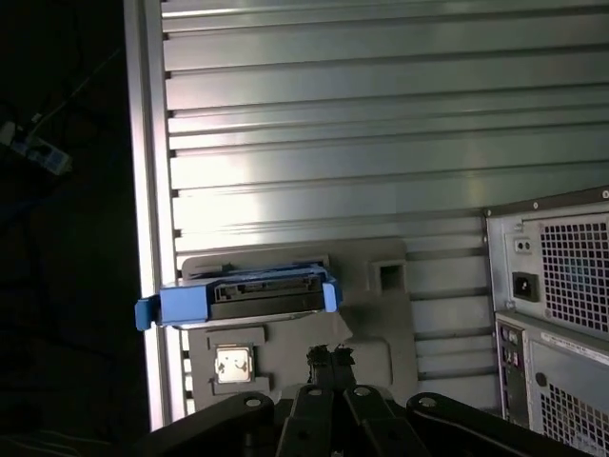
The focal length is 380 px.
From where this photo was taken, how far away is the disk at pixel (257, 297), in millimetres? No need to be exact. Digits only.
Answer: 216
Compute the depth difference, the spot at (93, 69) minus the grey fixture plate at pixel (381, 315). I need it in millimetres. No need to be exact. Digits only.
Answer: 808
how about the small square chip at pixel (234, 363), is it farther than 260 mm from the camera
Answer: Yes.
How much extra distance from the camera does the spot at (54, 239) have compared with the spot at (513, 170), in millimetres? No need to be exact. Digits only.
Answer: 771
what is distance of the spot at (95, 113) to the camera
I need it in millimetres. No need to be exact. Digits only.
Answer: 1168
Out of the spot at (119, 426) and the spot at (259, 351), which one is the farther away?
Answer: spot at (119, 426)
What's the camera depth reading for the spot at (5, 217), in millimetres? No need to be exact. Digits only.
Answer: 1148
